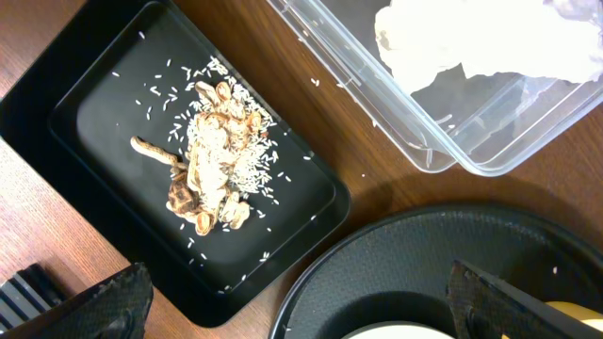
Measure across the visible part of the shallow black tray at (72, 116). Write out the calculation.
Physical span ≈ 27.1 cm
Edge pixels: (55, 38), (286, 269)
Span in pixels = √((286 − 55)² + (269 − 38)²) = 327 px
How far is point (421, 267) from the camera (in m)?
0.298
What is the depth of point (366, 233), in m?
0.293
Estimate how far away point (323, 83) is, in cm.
28.2
